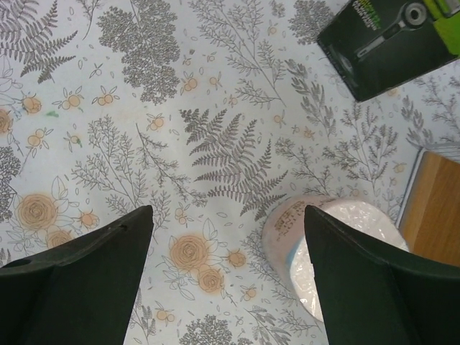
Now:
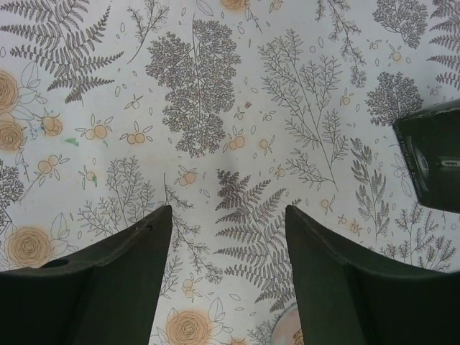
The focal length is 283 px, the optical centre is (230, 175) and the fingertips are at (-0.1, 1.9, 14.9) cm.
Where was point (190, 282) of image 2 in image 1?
[180, 210]
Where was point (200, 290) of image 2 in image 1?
[191, 215]
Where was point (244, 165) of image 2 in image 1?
[202, 102]
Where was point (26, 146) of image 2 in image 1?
[14, 127]
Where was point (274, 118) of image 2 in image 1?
[217, 58]
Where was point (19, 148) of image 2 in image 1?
[8, 129]
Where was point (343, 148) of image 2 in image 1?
[281, 69]
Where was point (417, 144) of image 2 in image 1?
[338, 48]
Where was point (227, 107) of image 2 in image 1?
[175, 57]
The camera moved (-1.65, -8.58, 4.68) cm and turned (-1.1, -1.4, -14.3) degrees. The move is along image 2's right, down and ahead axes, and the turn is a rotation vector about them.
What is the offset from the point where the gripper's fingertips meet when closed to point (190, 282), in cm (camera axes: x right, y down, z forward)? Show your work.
Match in image 1: (180, 210)
Lens distortion: small
With the camera's turn undone = (180, 210) rotated by (1.1, 1.4, 14.3) degrees = (181, 192)
Disparity in y = 192 - 282 = -90 px
Pixels from centre = 192 - 175 = 17 px
Depth = (focal length · move down - pixels from centre · move ahead) / disparity = (283 · (-8.58) - 17 · 4.68) / (-90) = (-2428.14 - 79.56) / (-90) = -2507.7 / (-90) = 27.9 cm
Right of the camera = (x - centre x) · depth / focal length = (190 - 230) · 27.9 / 283 = -3.9 cm
Down from the camera = (y - centre y) · depth / focal length = (282 - 175) · 27.9 / 283 = 10.5 cm
Offset = (right, down, depth) - fingertips = (-3.9, 10.5, 27.9) - (-0.1, 1.9, 14.9) = (-3.8, 8.6, 13.0) cm
Would the fingertips close on that exact spot? no
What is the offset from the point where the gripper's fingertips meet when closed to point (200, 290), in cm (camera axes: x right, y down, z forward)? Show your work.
Match in image 1: (191, 215)
Lens distortion: small
With the camera's turn undone = (191, 215) rotated by (1.1, 1.4, 14.3) degrees = (190, 199)
Disparity in y = 199 - 290 = -91 px
Pixels from centre = 199 - 175 = 24 px
Depth = (focal length · move down - pixels from centre · move ahead) / disparity = (283 · (-8.58) - 24 · 4.68) / (-91) = (-2428.14 - 112.32) / (-91) = -2540.46 / (-91) = 27.9 cm
Right of the camera = (x - centre x) · depth / focal length = (200 - 230) · 27.9 / 283 = -3.0 cm
Down from the camera = (y - centre y) · depth / focal length = (290 - 175) · 27.9 / 283 = 11.3 cm
Offset = (right, down, depth) - fingertips = (-3.0, 11.3, 27.9) - (-0.1, 1.9, 14.9) = (-2.9, 9.4, 13.0) cm
Would the fingertips close on that exact spot? no
